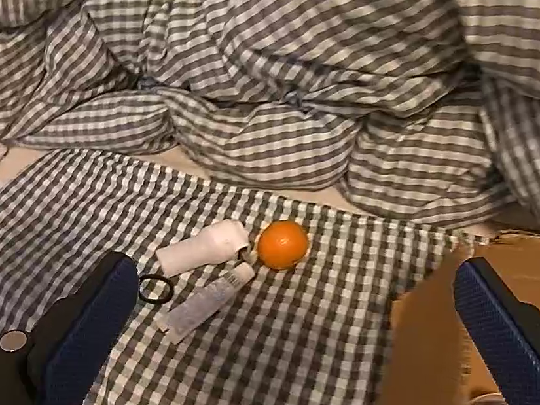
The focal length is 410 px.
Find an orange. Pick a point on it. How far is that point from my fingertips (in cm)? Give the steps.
Where the fingertips would meet: at (301, 255), depth ≈ 12.9 cm
Orange: at (285, 240), depth ≈ 40.9 cm
Forward = object depth − fingertip depth = 40.9 − 12.9 = 28.0 cm
Right of the fingertips ≈ -1.4 cm
Down from the fingertips ≈ 6.3 cm
Total distance = √(forward² + right² + down²) = √(28.0² + (-1.4)² + 6.3²) = 28.7 cm
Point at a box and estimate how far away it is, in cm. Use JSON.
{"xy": [423, 396], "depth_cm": 21.1}
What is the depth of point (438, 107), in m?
0.455
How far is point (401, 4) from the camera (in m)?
0.349
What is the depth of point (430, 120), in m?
0.454
